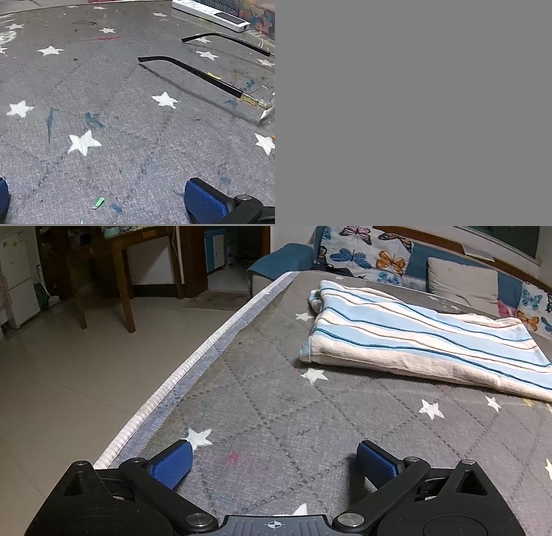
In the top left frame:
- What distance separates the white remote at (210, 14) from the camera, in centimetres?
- Depth: 46.4 cm.
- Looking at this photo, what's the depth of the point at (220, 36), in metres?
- 0.412 m from the camera.
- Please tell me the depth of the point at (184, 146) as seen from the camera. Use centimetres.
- About 20.3 cm from the camera.
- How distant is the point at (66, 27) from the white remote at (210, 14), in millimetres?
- 257 mm or so.
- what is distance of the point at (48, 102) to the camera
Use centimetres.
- That's 23.3 cm.
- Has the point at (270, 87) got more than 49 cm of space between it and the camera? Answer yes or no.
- No
